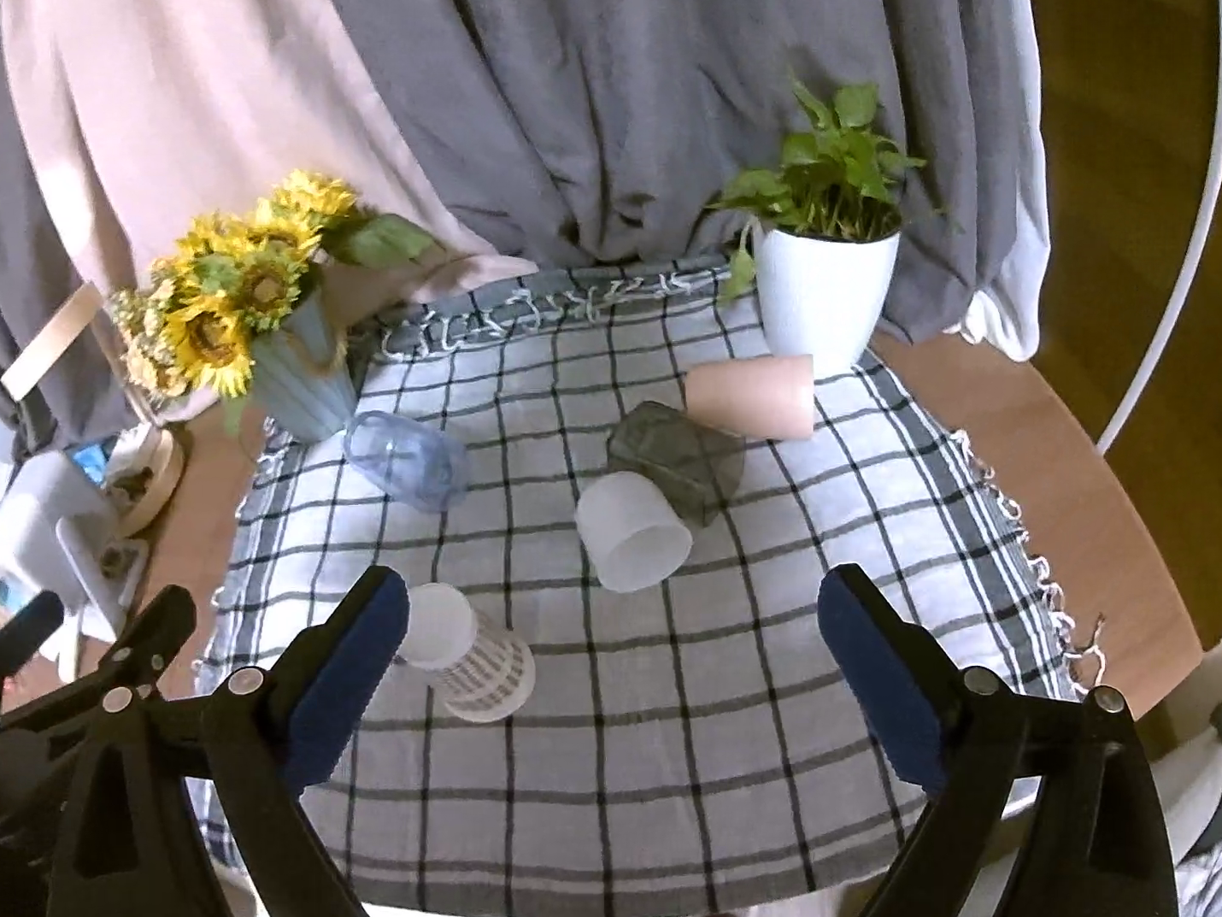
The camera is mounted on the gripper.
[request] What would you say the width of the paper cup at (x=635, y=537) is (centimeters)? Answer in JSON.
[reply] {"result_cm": 6}
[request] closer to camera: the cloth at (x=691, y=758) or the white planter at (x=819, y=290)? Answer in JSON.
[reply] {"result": "cloth"}
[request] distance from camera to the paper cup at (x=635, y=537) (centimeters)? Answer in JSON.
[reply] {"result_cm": 32}
